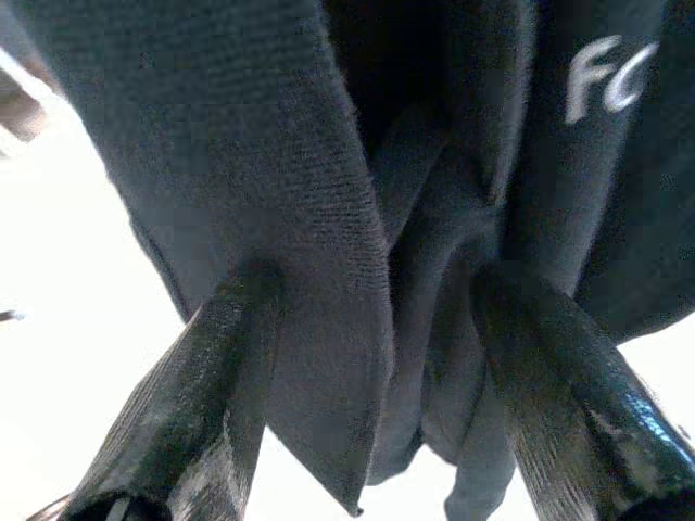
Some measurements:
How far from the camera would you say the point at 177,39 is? 0.066 m
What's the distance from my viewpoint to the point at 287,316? 0.108 m
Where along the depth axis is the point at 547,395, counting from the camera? 0.067 m
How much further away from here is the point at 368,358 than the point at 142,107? 0.028 m
